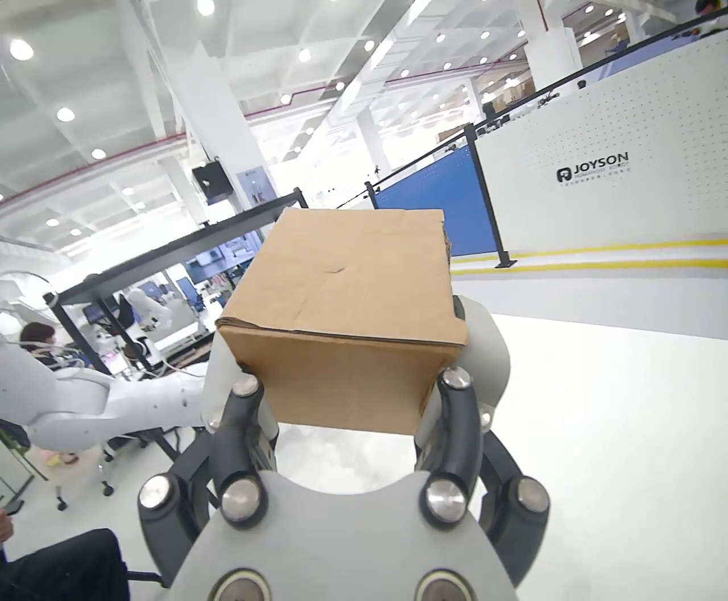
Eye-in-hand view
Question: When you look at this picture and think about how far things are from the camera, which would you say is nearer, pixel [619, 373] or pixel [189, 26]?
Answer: Pixel [619, 373].

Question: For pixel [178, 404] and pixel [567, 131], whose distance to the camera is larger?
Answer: Pixel [567, 131].

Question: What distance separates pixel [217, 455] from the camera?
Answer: About 0.07 m.

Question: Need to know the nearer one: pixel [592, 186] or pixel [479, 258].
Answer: Pixel [592, 186].

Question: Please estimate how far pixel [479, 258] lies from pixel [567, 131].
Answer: About 1.19 m.

